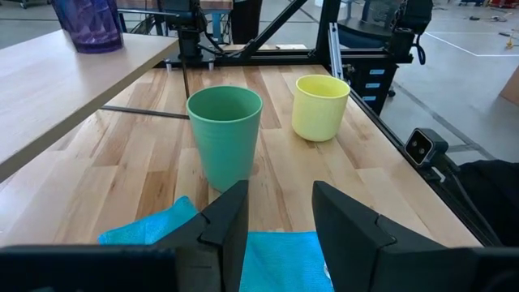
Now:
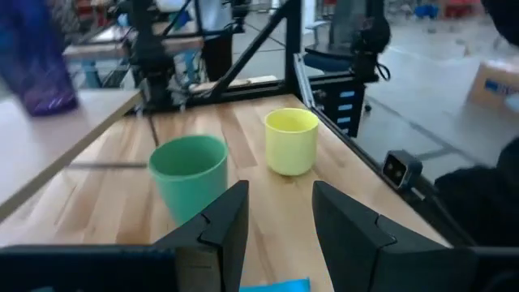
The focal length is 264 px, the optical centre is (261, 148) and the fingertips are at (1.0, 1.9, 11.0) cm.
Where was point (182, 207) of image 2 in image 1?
[211, 151]
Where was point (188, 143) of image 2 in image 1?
[224, 91]
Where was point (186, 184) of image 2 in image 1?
[222, 127]
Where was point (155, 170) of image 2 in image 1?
[190, 112]
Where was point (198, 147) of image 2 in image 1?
[233, 95]
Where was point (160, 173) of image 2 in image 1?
[195, 115]
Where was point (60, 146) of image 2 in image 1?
[101, 84]
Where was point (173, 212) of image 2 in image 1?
[202, 157]
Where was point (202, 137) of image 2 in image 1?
[237, 88]
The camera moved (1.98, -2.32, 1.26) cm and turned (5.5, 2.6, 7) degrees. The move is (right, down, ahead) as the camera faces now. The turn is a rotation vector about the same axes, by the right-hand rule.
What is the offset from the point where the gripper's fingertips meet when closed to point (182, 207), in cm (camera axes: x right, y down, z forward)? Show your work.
In image 1: (211, 151)
Lens distortion: small
Corrected for the turn = (211, 151) rotated by (-5.5, -2.6, -7) degrees = (200, 183)
Parallax in y = 183 - 207 = -24 px
Pixels from centre = 183 - 148 = 35 px
Depth = (focal length * move down - pixels from centre * move ahead) / parallax = (264 * (-2.32) - 35 * 1.26) / (-24) = (-612.48 - 44.1) / (-24) = -656.58 / (-24) = 27.4 cm
Right of the camera = (x - centre x) * depth / focal length = (182 - 261) * 27.4 / 264 = -8.2 cm
Down from the camera = (y - centre y) * depth / focal length = (207 - 148) * 27.4 / 264 = 6.1 cm
From the fingertips = (right, down, depth) - fingertips = (-8.2, 6.1, 27.4) - (1.0, 1.9, 11.0) = (-9.2, 4.2, 16.4) cm
Between the fingers? no
